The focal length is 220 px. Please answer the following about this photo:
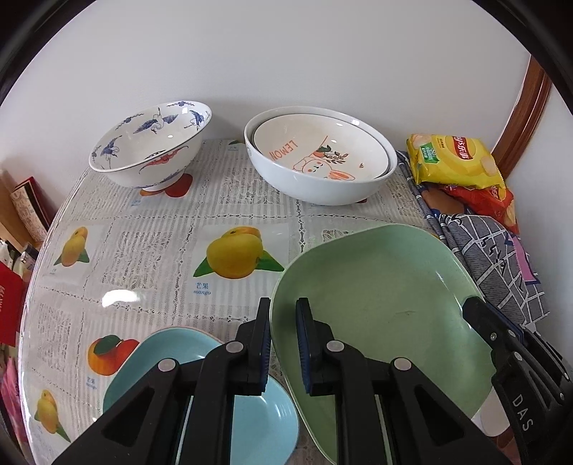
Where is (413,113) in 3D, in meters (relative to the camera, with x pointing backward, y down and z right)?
(-0.309, -0.261, 0.251)

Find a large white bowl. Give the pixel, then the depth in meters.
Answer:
(322, 182), 0.198 meters

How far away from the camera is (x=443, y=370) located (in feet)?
0.369

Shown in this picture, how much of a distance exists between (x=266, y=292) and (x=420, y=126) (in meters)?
0.431

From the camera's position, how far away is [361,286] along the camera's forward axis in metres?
0.147

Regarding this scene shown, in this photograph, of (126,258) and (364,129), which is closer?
(126,258)

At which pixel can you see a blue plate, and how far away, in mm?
(258,411), 136 mm

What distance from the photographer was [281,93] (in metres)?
0.293

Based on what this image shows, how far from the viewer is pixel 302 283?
0.131 m

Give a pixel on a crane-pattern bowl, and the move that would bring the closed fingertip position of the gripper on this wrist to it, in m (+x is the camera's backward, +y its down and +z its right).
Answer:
[150, 143], offset (-0.149, -0.206, -0.214)

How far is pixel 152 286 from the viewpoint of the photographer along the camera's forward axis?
19.3cm

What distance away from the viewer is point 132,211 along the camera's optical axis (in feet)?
0.794

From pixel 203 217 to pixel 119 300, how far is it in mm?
137

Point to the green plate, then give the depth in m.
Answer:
(376,296), 0.144 m

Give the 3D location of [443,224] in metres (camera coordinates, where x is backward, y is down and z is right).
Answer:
(-0.245, -0.034, 0.222)

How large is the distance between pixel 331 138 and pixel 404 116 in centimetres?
17.4

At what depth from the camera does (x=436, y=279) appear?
141mm

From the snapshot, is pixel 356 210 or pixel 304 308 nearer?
pixel 304 308

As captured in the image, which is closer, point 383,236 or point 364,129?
point 383,236

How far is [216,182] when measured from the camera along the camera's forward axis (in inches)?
10.95

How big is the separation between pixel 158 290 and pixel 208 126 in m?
0.289

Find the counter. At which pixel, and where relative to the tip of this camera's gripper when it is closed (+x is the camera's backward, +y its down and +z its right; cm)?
[171, 229], offset (-10.2, -5.8, -12.9)
